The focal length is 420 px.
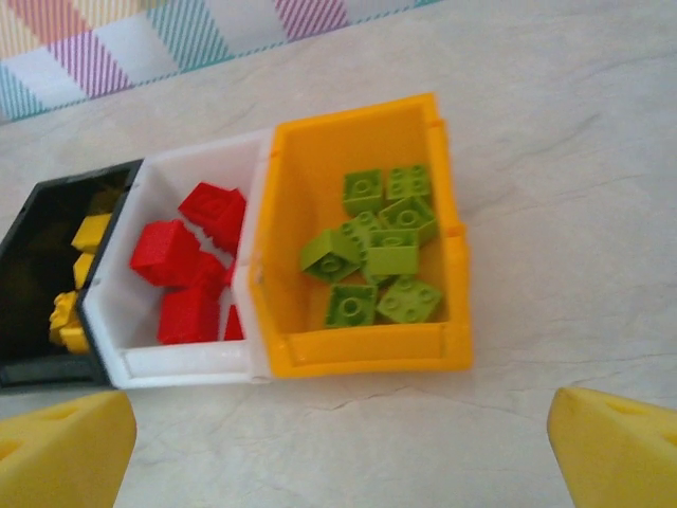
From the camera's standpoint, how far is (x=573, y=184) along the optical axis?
304 mm

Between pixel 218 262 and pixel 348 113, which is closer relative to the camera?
pixel 348 113

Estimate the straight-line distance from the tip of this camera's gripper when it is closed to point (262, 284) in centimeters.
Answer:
15.2

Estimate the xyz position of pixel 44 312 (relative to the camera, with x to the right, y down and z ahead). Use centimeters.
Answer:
(-25.5, 5.1, 36.3)

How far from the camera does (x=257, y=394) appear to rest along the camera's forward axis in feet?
0.946

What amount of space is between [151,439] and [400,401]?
0.588 ft

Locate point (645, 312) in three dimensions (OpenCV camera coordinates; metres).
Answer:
(0.184, 0.034, 0.243)

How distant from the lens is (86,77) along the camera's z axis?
0.637 m

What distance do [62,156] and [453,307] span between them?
0.579 m

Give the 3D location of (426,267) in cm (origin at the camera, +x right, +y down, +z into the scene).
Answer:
(6.7, 0.8, 29.7)

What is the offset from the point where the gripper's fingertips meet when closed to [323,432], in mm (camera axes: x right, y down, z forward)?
(-8, 76, 168)

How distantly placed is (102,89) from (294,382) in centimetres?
61.1

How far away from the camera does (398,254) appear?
0.860ft

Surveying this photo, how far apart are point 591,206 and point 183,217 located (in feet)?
1.075

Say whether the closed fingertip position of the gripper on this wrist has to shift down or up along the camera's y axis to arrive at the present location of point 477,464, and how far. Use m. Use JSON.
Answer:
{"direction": "down", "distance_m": 0.080}

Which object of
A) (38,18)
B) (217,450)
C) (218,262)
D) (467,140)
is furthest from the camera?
(38,18)

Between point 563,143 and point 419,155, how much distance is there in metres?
0.118

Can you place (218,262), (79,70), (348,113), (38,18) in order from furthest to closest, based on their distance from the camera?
1. (79,70)
2. (38,18)
3. (218,262)
4. (348,113)

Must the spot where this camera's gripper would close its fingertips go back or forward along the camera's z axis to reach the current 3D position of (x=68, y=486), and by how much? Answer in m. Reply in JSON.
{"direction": "back", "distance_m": 0.021}

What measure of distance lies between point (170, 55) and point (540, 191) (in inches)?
21.48

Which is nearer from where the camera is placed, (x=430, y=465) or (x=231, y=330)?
(x=430, y=465)

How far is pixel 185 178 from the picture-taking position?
355 millimetres

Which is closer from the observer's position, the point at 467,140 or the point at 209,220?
the point at 209,220

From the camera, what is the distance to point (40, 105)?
68.5 centimetres

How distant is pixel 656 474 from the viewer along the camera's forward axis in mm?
64

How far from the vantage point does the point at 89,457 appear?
0.078 m

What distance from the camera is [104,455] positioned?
0.082 m
